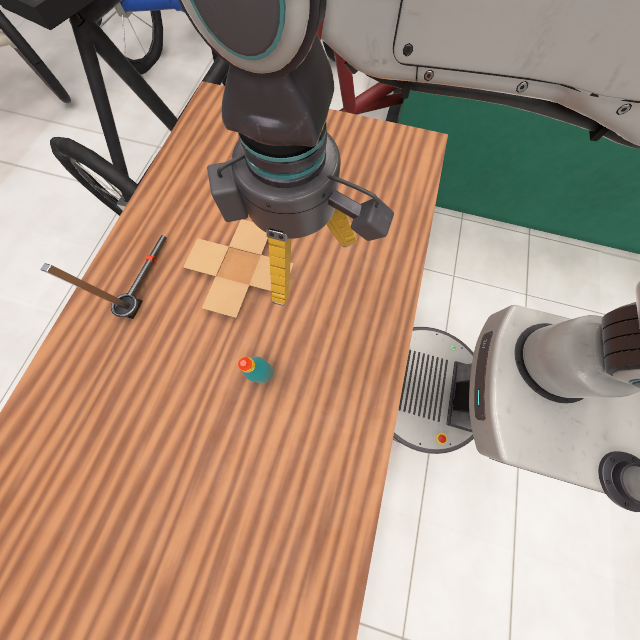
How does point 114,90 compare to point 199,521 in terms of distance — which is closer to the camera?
point 199,521

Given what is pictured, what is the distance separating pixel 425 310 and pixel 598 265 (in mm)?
1202

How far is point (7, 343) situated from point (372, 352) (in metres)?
2.07

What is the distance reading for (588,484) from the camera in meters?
0.43

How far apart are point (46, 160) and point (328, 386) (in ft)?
8.74

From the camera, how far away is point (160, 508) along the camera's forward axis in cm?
57.2

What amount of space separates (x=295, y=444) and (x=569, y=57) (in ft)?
2.20

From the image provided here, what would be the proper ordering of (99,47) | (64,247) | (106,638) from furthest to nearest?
(64,247), (99,47), (106,638)

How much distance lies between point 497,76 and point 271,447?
2.214ft

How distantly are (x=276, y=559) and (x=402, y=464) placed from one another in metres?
0.94

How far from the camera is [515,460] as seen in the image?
1.452ft

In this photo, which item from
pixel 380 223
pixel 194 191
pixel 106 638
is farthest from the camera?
pixel 194 191

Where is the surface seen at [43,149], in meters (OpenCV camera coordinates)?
(-2.020, -1.246, 1.867)

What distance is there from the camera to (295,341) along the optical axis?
0.69 metres

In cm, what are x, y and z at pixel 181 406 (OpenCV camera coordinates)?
(-34.4, 21.5, 63.5)

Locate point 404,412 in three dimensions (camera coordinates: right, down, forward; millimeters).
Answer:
(377, 413, 1141)

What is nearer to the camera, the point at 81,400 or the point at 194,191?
the point at 81,400

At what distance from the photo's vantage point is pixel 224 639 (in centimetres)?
50.9

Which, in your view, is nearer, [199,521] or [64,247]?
[199,521]

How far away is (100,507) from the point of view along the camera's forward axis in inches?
22.48

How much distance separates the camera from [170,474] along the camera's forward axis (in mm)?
591

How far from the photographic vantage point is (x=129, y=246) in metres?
0.76

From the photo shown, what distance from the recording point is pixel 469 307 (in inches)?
61.21
